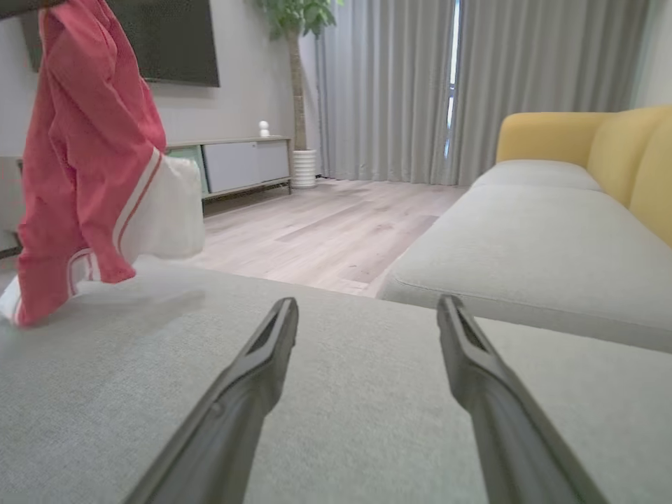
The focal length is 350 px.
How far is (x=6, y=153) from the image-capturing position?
5.695 feet

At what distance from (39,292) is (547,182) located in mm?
1601

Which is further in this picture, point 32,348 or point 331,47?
point 331,47

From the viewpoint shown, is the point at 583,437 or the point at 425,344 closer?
the point at 583,437

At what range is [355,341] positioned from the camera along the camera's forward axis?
33.4cm

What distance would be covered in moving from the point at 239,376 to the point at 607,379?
12.85 inches

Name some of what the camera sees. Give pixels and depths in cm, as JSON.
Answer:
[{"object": "garment", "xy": [82, 174], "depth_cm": 37.0}, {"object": "grey cushion", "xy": [334, 434], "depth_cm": 22.5}, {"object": "TV cabinet", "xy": [243, 162], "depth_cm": 267.7}]

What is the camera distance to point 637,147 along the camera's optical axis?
121.3 cm

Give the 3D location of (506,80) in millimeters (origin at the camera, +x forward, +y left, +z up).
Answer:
(3066, -1522, 1531)

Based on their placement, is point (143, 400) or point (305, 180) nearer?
point (143, 400)

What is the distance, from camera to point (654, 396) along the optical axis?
241mm

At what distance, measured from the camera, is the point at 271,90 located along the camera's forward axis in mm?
3381

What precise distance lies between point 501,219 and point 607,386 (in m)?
0.61

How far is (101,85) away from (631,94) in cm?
366.1

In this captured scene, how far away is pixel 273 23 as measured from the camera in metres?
3.27

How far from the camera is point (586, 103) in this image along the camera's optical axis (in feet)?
9.25

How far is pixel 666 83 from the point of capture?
1889mm

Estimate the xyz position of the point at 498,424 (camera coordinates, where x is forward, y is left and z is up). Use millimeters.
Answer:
(61, -31, -33)
